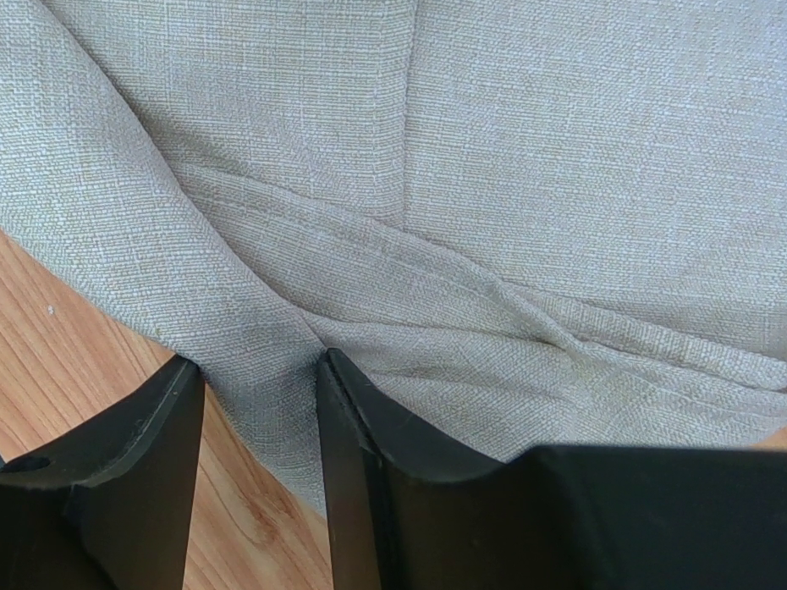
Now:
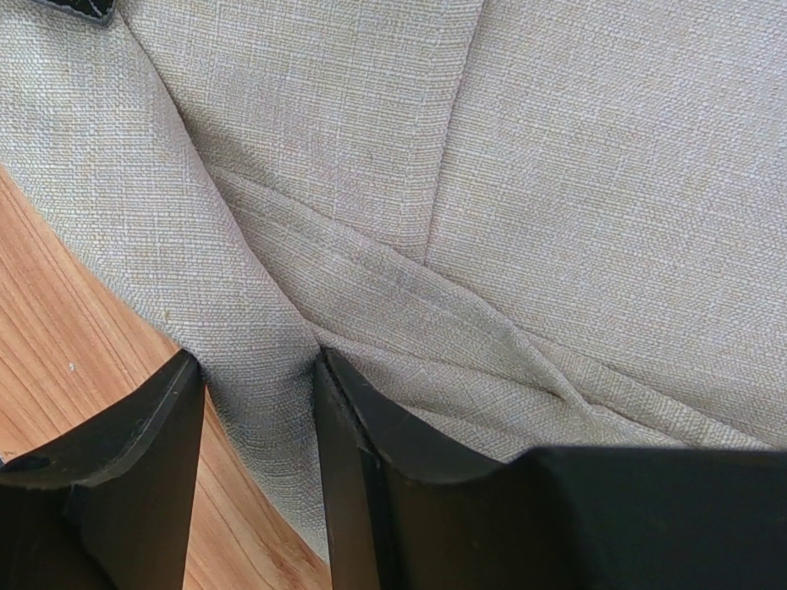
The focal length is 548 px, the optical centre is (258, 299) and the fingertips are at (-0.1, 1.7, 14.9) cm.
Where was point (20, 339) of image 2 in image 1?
out of view
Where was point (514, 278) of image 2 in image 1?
[489, 232]
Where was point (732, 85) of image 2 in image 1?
[660, 23]
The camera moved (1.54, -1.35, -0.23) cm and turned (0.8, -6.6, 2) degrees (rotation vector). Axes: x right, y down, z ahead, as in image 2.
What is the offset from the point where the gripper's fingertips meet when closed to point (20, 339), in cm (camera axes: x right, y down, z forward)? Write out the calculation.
Match in image 1: out of view, so can't triangulate
Depth by eye ≈ 16.6 cm
Right of the camera = (x - centre x) * depth / focal length = (20 - 258) * 16.6 / 548 = -7.2 cm
Down from the camera = (y - centre y) * depth / focal length = (339 - 299) * 16.6 / 548 = 1.2 cm
Offset = (right, down, depth) - fingertips = (-7.2, 1.2, 16.6) - (-0.1, 1.7, 14.9) = (-7.1, -0.5, 1.7) cm
Would closing now pinch that exact spot? no
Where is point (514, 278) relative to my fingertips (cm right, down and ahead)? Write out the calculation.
Match in image 1: (489, 232)
Lens distortion: small
Corrected for the turn = (489, 232) rotated by (-0.8, 6.6, -2) degrees = (564, 226)
Parallax in y = 226 - 278 = -52 px
Pixels from centre = 226 - 299 = -73 px
Depth = (focal length * move down - pixels from centre * move ahead) / parallax = (548 * (-1.35) - (-73) * (-0.23)) / (-52) = (-739.8 - 16.79) / (-52) = -756.59 / (-52) = 14.5 cm
Right of the camera = (x - centre x) * depth / focal length = (514 - 258) * 14.5 / 548 = 6.8 cm
Down from the camera = (y - centre y) * depth / focal length = (278 - 299) * 14.5 / 548 = -0.6 cm
Offset = (right, down, depth) - fingertips = (6.8, -0.6, 14.5) - (-0.1, 1.7, 14.9) = (6.9, -2.3, -0.4) cm
Would closing now pinch that exact spot? no
